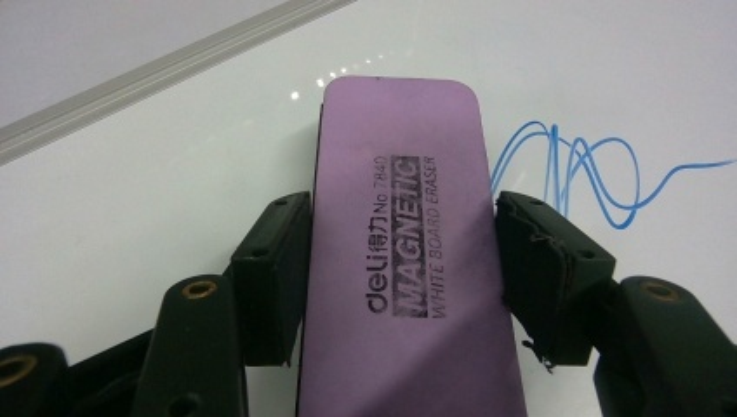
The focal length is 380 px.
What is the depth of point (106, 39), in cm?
18.7
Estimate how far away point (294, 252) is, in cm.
8.0
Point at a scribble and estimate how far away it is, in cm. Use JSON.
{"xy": [532, 131], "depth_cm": 15.3}
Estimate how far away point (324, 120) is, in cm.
10.5
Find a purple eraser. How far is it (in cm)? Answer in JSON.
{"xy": [411, 355], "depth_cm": 7.8}
